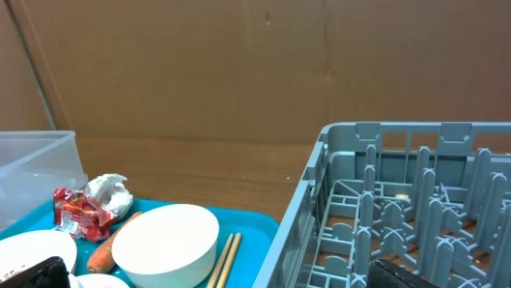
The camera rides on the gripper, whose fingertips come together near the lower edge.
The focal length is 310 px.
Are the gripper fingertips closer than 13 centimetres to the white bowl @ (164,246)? No
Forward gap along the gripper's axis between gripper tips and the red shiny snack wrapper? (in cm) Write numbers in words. Thirty-one centimetres
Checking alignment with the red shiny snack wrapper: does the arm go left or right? Left
